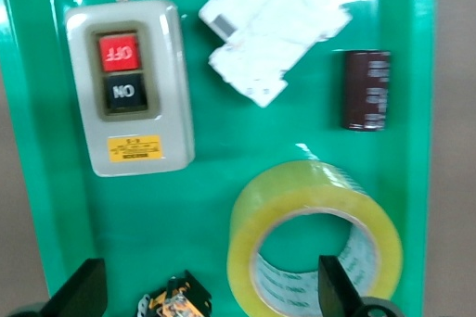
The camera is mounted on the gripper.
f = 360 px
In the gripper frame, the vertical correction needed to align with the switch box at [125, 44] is 0.10 metres up.
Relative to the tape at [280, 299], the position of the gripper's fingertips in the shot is higher.
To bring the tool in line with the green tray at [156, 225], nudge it left.
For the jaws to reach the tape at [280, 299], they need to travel 0.04 metres right, 0.06 metres down and 0.08 metres forward.
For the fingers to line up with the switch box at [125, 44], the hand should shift 0.05 metres left.
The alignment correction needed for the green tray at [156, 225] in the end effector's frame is 0.05 metres left and 0.02 metres down.
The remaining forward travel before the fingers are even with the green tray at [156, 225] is 0.10 metres.
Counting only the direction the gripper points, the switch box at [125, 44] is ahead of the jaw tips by 0.04 metres.
